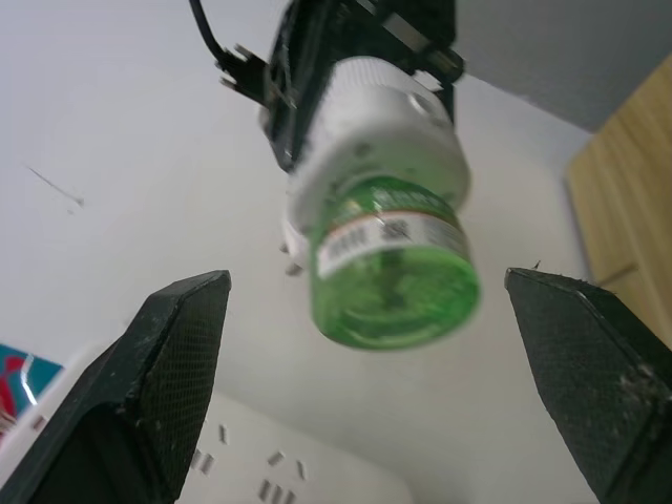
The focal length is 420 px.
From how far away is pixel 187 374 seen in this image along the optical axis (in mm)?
73

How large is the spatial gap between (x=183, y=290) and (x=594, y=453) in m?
0.079

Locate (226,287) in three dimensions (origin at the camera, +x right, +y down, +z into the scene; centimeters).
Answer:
(-2.6, 0.9, 10.1)

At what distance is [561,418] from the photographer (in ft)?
0.261

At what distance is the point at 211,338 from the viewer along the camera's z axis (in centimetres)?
8.8

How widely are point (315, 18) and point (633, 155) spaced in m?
0.391

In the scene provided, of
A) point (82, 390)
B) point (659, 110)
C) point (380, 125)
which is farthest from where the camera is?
point (659, 110)

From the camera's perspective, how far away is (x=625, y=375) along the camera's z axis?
0.204ft

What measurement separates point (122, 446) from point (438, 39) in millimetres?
161

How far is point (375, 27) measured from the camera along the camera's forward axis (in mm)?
149

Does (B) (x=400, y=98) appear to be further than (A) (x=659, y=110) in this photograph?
No

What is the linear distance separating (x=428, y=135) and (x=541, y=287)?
0.176 feet

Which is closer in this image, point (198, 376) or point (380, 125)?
point (198, 376)

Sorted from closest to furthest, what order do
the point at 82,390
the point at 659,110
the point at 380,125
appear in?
1. the point at 82,390
2. the point at 380,125
3. the point at 659,110

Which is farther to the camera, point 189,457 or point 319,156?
point 319,156

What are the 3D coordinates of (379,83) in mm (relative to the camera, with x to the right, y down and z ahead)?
(15, -51, 126)

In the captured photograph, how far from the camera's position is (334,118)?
0.122 metres

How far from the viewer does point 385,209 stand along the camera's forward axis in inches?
4.30

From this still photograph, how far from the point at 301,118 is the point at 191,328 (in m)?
0.085

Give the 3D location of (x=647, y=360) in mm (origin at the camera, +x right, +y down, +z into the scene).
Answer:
(47, 16, 61)

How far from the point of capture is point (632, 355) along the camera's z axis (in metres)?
0.062

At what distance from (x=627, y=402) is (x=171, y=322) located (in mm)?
73

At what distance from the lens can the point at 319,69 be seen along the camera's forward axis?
13.9cm
